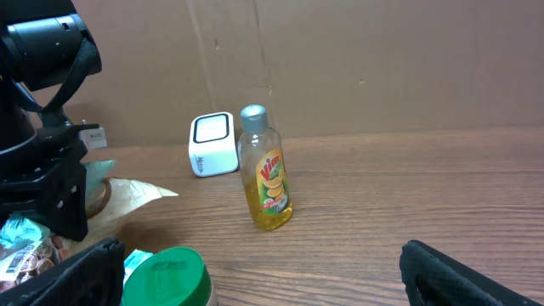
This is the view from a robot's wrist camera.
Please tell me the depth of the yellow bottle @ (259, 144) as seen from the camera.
33.0 cm
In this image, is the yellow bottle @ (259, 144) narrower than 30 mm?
no
